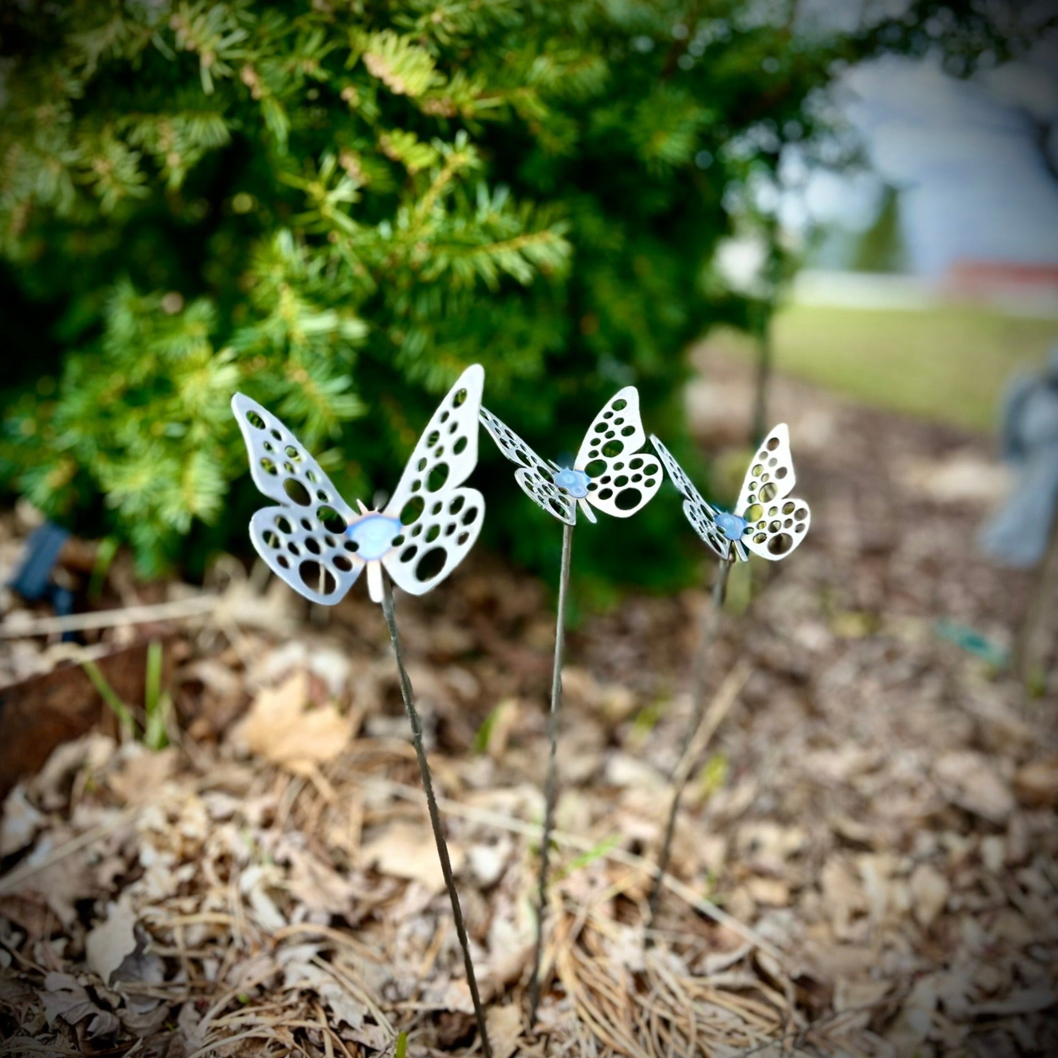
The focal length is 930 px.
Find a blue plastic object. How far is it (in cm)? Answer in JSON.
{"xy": [42, 570], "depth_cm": 74.8}
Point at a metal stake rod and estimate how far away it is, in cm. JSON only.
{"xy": [550, 773], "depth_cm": 54.4}
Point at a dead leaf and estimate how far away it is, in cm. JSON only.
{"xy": [292, 726], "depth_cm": 70.2}
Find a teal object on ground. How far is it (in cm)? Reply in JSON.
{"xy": [975, 643], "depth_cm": 100.8}
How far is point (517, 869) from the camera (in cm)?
67.8
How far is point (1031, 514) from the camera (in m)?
1.226
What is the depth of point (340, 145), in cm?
62.3
